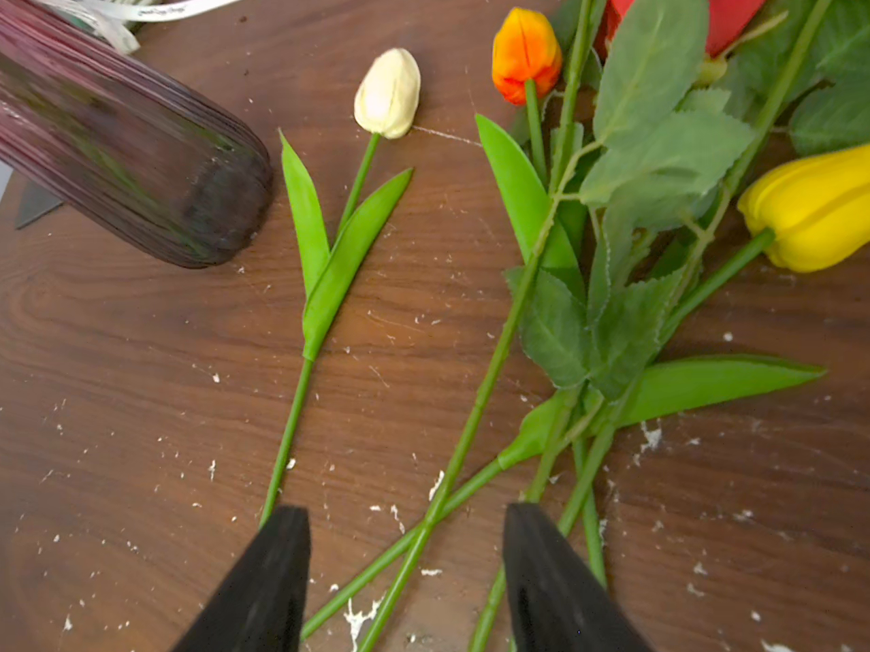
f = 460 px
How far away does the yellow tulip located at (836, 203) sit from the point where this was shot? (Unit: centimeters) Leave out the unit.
14
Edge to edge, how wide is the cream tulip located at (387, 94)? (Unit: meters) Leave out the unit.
0.03
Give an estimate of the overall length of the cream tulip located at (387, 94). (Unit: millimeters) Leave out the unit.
48
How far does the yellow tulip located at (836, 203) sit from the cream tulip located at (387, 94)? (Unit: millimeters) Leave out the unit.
194
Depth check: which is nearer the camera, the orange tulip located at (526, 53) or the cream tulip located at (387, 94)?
orange tulip
